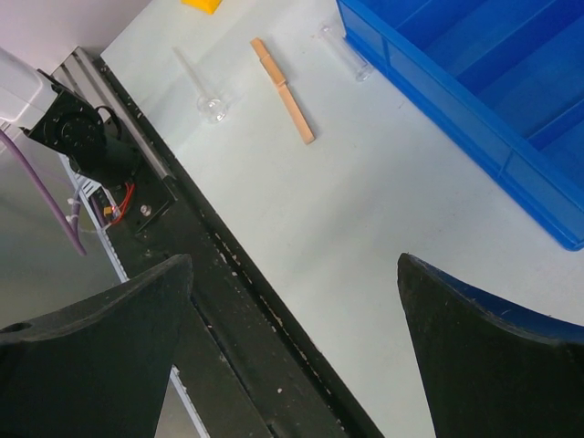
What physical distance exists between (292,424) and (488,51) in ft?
1.250

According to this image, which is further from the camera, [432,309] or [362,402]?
[362,402]

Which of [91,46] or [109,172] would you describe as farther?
[91,46]

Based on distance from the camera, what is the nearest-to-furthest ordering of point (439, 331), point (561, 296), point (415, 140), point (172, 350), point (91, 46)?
point (439, 331) → point (172, 350) → point (561, 296) → point (415, 140) → point (91, 46)

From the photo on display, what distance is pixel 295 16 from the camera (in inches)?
18.66

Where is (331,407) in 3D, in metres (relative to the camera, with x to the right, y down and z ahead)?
(0.033, 0.173, 0.330)

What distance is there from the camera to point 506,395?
0.237 ft

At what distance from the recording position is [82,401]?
7.5 cm

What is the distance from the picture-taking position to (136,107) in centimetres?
54.4

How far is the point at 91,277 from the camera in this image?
18.57 inches

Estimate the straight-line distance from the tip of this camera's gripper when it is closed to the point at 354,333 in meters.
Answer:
0.219

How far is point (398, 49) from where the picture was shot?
317 mm

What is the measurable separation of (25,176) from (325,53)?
52.1cm

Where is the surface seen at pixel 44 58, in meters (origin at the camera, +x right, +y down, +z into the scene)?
(-0.440, -0.284, 0.617)

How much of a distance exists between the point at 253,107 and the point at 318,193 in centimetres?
15.6

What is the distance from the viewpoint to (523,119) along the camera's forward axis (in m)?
0.334

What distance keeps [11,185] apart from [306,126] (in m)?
0.518

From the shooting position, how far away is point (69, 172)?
0.546 metres

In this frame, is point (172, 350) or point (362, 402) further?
point (362, 402)

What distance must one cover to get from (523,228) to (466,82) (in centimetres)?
14.2

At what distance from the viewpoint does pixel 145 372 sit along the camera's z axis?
104mm

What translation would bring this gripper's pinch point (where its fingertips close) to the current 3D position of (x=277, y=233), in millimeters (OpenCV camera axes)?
(-19, -4, 248)

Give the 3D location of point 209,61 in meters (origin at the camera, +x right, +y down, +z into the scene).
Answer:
(-0.124, -0.229, 0.508)

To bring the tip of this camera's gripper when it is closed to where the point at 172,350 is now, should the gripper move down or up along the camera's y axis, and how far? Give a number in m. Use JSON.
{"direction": "down", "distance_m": 0.030}

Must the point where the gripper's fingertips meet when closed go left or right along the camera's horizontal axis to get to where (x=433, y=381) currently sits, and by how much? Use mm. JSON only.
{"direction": "right", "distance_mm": 44}

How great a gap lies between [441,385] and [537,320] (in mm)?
39

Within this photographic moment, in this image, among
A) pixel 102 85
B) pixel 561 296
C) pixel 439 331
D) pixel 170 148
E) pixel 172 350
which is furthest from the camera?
pixel 102 85
